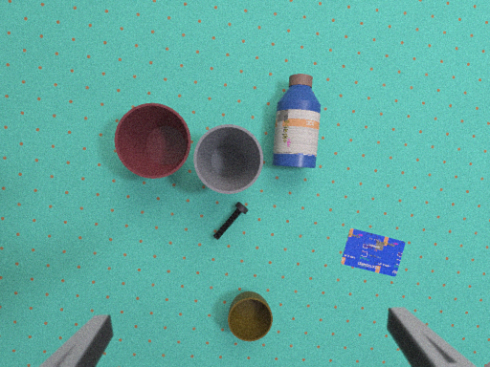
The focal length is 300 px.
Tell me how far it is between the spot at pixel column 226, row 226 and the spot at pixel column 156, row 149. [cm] 14.0 cm
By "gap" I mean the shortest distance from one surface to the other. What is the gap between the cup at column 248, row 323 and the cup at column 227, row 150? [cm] 14.5 cm
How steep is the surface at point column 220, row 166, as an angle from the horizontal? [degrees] 1°
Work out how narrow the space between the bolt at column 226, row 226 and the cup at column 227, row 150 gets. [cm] 3.0 cm
